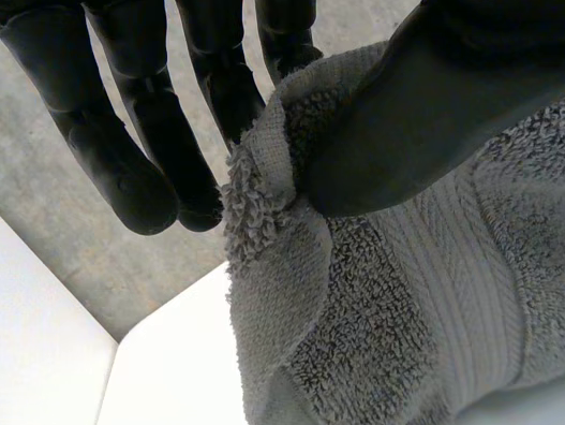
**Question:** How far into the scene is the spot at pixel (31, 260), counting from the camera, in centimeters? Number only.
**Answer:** 62.8

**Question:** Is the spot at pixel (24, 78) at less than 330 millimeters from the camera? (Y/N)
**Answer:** N.

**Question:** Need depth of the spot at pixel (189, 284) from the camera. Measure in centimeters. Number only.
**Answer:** 72.9

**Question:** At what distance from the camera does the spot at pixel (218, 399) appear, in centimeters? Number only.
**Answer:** 42.1

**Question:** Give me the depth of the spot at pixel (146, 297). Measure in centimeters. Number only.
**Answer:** 71.8

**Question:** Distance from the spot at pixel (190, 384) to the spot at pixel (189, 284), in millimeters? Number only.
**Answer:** 272

